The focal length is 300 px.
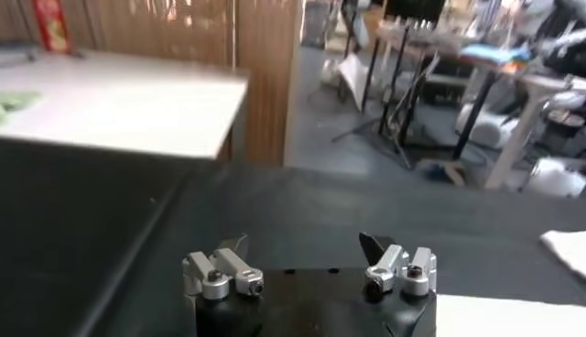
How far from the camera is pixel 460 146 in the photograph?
2.292 m

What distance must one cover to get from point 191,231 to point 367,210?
0.757 ft

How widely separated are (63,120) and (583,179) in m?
2.328

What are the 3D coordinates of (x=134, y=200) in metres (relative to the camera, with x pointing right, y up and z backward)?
(-0.202, -0.034, -0.382)

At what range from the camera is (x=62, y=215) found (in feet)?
1.138

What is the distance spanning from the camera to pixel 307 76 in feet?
13.064

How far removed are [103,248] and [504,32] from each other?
10.056ft

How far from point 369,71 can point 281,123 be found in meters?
2.481

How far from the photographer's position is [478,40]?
100.14 inches

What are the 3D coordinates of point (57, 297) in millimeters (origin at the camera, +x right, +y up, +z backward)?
(-209, -110, -265)

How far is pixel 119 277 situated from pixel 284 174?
254 mm

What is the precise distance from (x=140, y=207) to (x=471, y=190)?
491 millimetres

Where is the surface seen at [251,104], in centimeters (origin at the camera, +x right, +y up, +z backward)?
(-14.2, 23.3, -102.9)

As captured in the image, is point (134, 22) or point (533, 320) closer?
point (533, 320)

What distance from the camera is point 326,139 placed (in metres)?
2.455

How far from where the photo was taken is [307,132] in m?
2.549

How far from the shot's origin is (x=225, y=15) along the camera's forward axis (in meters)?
1.042

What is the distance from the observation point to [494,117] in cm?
252.6

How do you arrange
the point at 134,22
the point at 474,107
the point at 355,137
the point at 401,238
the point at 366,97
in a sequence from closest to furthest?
the point at 401,238
the point at 134,22
the point at 474,107
the point at 355,137
the point at 366,97

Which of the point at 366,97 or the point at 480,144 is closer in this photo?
the point at 480,144

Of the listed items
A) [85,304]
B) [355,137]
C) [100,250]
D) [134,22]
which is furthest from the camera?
[355,137]

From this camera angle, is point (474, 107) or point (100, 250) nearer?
point (100, 250)

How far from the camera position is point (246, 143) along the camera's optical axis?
42.75 inches
